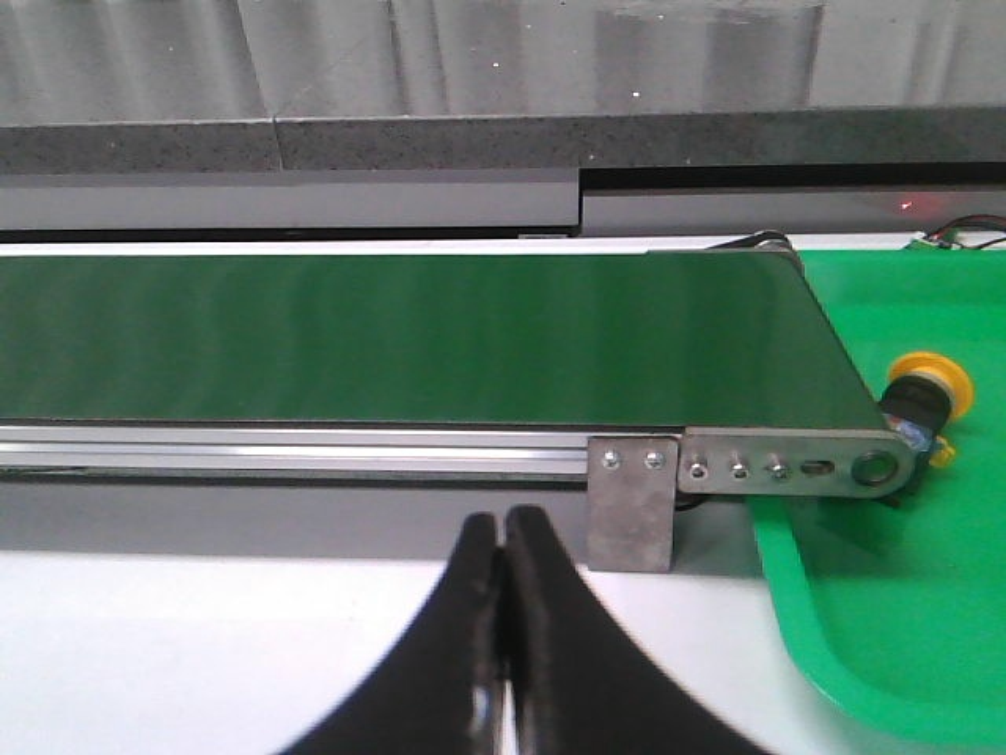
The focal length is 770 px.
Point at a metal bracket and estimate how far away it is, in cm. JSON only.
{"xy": [631, 471], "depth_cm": 29.3}
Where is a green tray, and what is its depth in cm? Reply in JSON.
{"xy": [888, 596], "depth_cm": 30.1}
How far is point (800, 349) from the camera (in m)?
0.331
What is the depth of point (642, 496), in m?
0.299
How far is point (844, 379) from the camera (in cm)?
31.0
